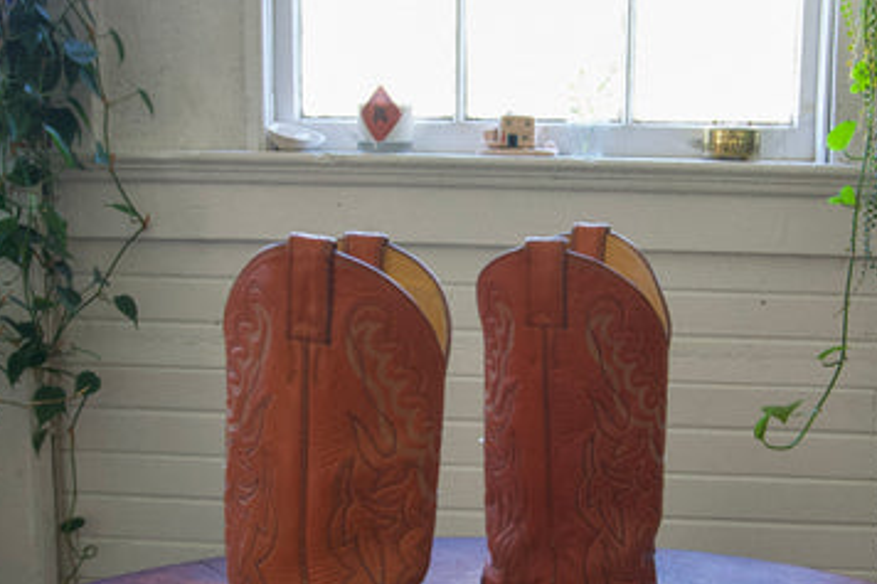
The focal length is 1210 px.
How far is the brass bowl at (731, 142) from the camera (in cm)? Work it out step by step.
Opposite edges: (704, 144), (760, 144)
Real span ≈ 11.0 cm
Apparent span = 760 − 704 = 56 px
Distance = focal length × real span / apparent span = 1210 × 11.0 / 56 = 237.7 cm
